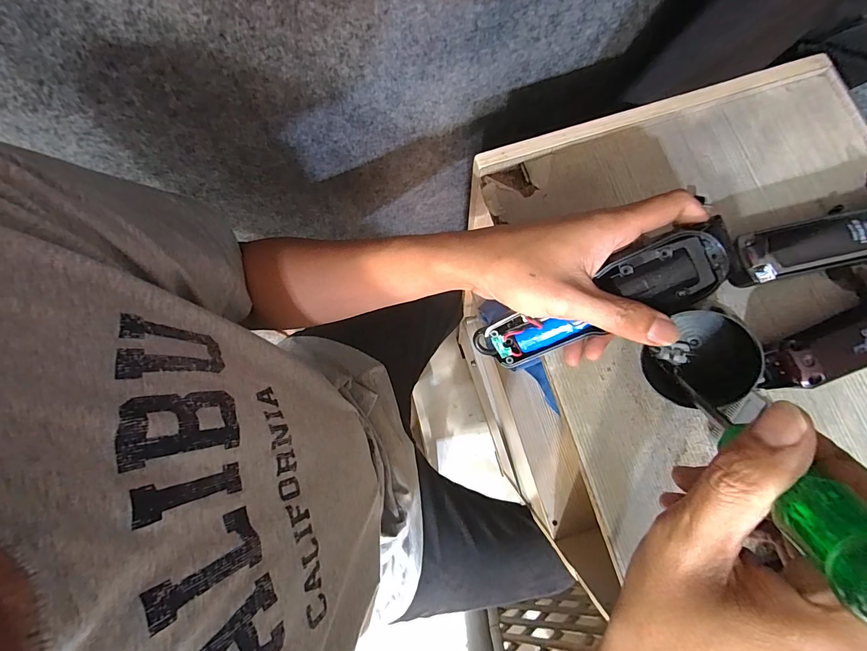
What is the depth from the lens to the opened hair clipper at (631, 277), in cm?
27.1
